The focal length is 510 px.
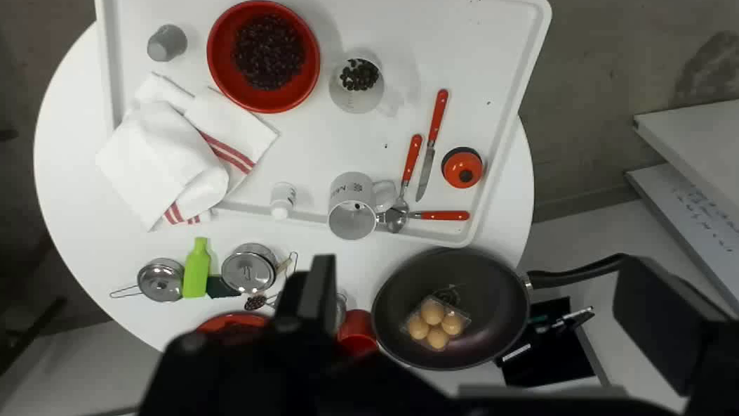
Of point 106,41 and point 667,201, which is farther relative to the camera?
point 667,201

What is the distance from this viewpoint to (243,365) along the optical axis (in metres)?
0.111

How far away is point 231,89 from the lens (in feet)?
2.558

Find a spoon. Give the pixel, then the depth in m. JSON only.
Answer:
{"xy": [410, 157], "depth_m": 0.880}

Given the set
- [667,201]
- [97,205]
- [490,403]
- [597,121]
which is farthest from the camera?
[597,121]

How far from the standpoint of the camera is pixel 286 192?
904mm

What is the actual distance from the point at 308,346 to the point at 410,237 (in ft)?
2.829

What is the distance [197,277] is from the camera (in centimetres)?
97.8

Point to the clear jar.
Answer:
(355, 95)

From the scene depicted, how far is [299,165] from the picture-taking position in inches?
35.30

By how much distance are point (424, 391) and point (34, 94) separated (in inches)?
74.18

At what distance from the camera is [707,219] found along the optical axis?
54.11 inches

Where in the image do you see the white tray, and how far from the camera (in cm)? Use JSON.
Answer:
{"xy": [474, 55], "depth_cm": 80.0}

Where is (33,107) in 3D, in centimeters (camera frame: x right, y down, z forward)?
(-105.3, -31.5, 163.2)

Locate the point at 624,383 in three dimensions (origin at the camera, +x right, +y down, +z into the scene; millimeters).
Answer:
(549, 378, 1099)

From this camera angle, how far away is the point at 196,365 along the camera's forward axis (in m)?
0.102

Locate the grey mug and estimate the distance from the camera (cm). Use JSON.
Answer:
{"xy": [349, 192], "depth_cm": 85.1}

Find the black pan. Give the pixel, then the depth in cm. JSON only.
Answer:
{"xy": [499, 289], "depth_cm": 103.0}

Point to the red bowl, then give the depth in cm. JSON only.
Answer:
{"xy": [222, 62], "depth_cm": 76.8}

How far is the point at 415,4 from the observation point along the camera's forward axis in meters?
0.760

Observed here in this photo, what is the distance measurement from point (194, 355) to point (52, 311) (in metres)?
2.180

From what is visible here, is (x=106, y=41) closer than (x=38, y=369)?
Yes

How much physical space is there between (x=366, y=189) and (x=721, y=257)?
3.123 feet
